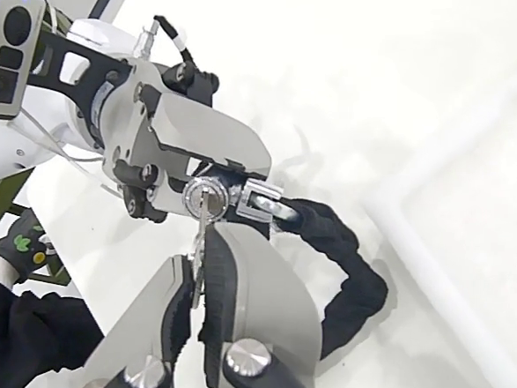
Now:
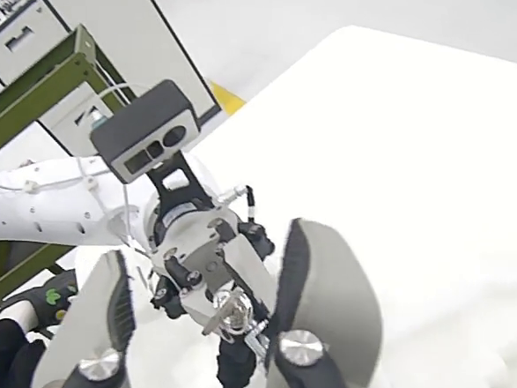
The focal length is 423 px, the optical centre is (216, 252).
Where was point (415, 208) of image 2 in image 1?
[393, 20]
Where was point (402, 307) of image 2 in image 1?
[406, 144]
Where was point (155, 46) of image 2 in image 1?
out of view
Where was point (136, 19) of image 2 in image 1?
out of view
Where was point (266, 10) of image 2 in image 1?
out of view
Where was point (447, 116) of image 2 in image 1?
out of view
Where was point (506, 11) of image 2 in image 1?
out of view
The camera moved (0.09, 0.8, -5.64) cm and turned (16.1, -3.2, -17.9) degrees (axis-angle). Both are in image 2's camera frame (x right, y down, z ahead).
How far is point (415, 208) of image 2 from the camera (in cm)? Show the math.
In image 1: (393, 20)
Lens distortion: too large to triangulate
Depth by eye: about 40.1 cm
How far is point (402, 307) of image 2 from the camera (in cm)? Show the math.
In image 1: (406, 144)
Lens distortion: small
Corrected for the turn = (406, 144) rotated by (-16.1, 3.2, 17.9) degrees = (439, 330)
Disparity in x = 439 - 402 = 37 px
Pixels from centre = 439 - 216 = 223 px
Depth = (focal length * move right - pixels from centre * move ahead) / disparity = (423 * 0.09 - 223 * (-5.64)) / 37 = (38.07 - (-1257.72)) / 37 = 1295.79 / 37 = 35.0 cm
